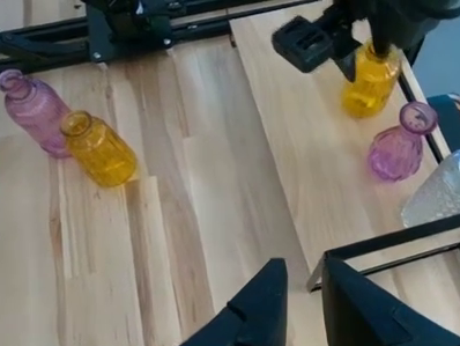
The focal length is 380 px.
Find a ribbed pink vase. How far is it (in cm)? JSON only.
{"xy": [37, 109], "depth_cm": 44.5}
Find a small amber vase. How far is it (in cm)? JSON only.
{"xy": [104, 155], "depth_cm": 45.5}
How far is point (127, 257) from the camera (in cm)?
47.5
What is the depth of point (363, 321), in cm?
6.8
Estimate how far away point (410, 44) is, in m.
0.32
